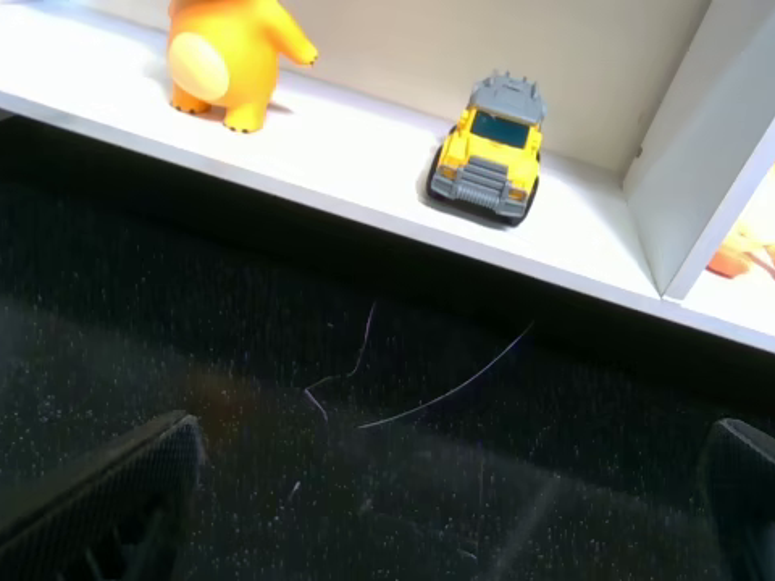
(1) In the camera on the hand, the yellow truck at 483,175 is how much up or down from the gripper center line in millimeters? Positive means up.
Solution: 2
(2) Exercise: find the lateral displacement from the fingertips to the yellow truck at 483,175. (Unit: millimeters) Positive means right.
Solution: 21
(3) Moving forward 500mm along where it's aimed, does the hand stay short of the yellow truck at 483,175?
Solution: No
